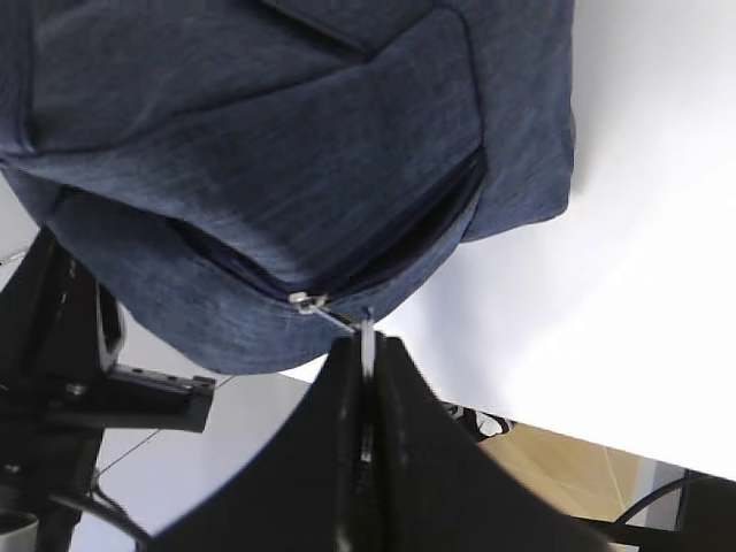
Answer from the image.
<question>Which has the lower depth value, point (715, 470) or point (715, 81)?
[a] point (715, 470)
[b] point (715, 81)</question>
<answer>[b]</answer>
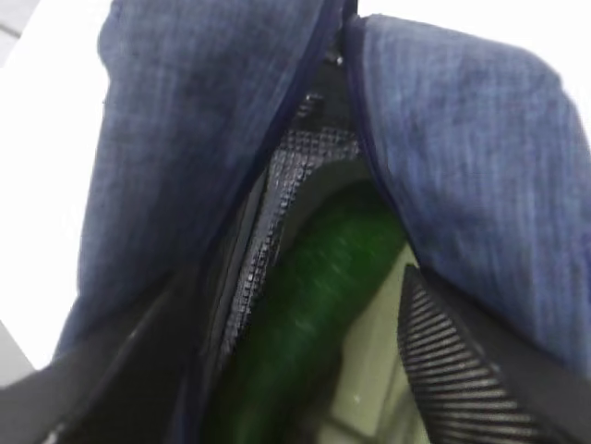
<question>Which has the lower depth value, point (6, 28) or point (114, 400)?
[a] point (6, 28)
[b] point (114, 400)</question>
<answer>[b]</answer>
